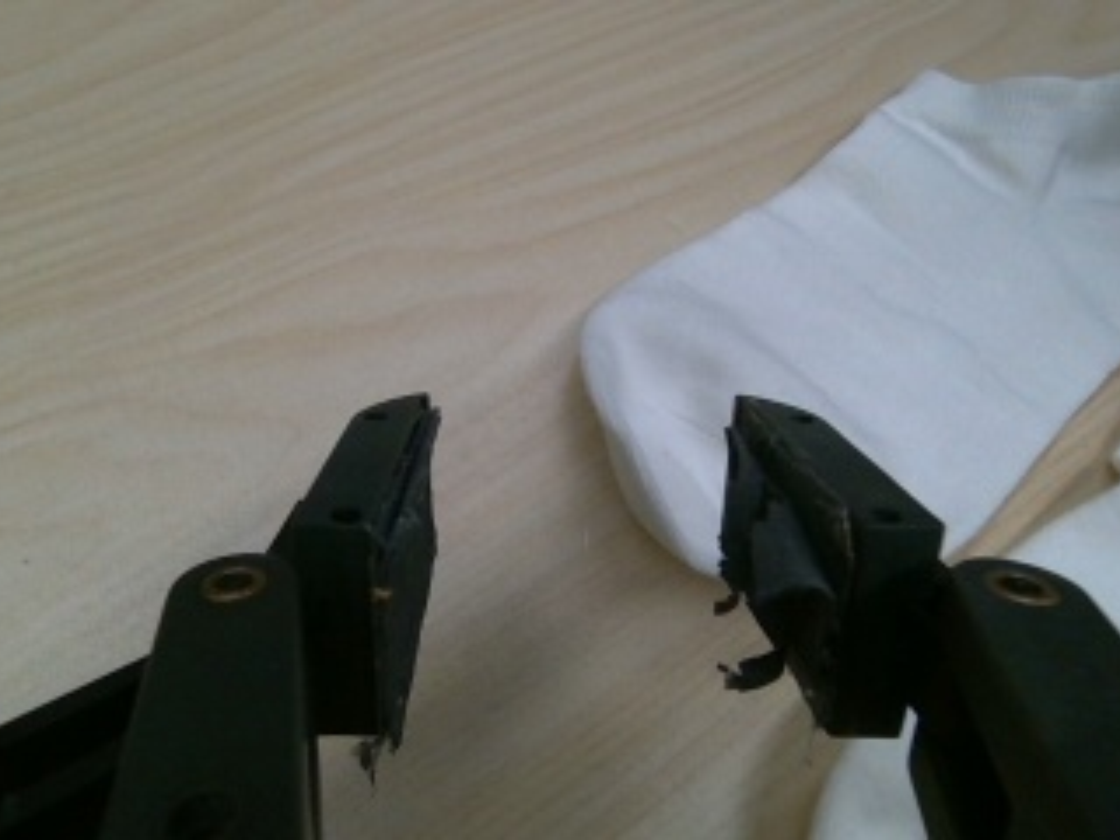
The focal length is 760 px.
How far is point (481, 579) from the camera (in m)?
0.134
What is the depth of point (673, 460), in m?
0.142
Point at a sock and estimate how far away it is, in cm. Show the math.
Position in the image: (932, 292)
Endpoints: (812, 173), (1021, 472)
Span in pixels = √((1021 − 812)² + (472 − 173)²) = 365 px
True span ≈ 8.4 cm
Depth = focal length × true span / span in pixels = 760 × 8.4 / 365 = 17.5 cm
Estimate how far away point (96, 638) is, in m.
0.122
